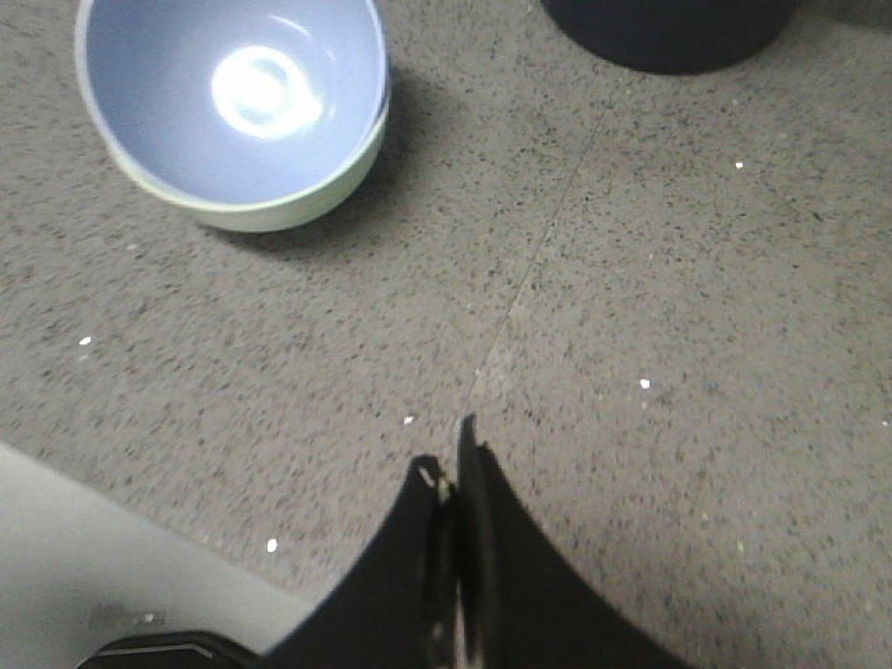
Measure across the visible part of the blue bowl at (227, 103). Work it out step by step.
Physical size: about 12.9 cm
Edge pixels: (87, 104), (383, 104)
Size in pixels = 383 - 87 = 296 px
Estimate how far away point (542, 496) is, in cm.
30.1
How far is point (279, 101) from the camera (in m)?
0.358
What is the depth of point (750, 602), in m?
0.282
